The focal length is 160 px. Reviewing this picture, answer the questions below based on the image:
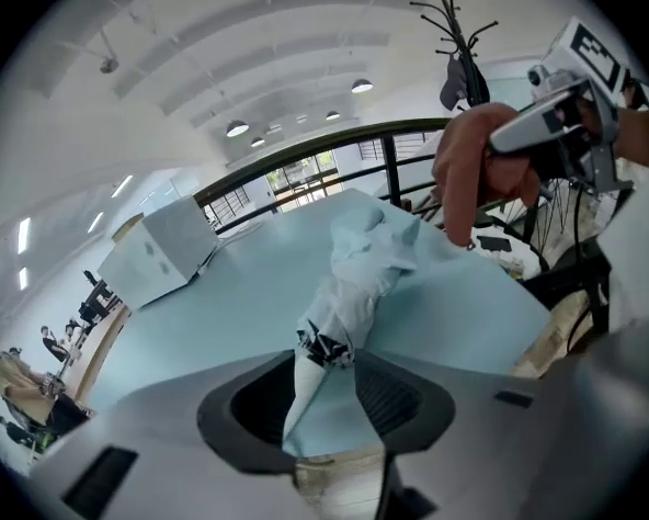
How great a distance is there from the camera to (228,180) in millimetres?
706

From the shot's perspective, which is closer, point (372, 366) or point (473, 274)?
point (372, 366)

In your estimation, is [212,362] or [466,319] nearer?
[466,319]

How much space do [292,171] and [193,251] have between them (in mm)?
6103

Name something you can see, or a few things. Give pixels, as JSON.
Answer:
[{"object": "white box", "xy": [162, 248]}, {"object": "umbrella", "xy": [366, 259]}]

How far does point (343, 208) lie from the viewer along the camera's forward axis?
539 millimetres

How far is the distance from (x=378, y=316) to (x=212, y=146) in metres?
6.496

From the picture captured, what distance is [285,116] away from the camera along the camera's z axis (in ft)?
14.277

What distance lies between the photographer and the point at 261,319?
247 millimetres

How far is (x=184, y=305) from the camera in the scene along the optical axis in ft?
1.180

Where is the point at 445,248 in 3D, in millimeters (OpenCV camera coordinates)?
(215, -22, 255)

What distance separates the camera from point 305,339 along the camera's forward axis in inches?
5.91

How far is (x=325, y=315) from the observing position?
0.499 feet

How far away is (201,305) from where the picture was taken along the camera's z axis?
1.094 feet

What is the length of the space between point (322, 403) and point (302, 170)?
6503 millimetres

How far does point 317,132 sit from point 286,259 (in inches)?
248.23

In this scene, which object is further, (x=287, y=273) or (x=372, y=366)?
(x=287, y=273)

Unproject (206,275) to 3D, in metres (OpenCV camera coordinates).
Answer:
(-0.374, 0.047, 0.459)
